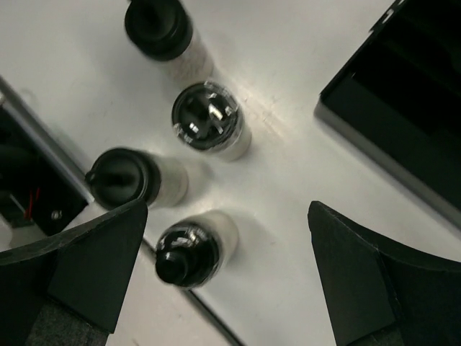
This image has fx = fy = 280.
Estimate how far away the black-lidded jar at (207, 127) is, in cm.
24.9
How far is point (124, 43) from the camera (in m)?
0.385
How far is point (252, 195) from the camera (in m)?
0.348
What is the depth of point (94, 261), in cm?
9.8
